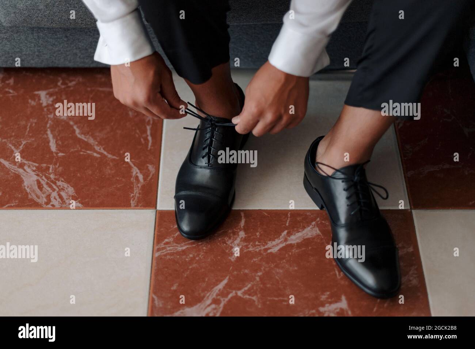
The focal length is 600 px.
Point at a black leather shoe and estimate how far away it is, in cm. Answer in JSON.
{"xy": [356, 224], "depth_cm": 92.9}
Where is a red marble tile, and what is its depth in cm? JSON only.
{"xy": [272, 268], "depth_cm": 95.7}
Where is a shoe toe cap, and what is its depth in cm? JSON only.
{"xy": [377, 271], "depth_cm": 90.4}
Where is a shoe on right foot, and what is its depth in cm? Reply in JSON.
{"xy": [207, 177], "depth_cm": 97.5}
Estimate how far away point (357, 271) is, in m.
0.92
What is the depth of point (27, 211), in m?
1.02
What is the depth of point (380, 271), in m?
0.90
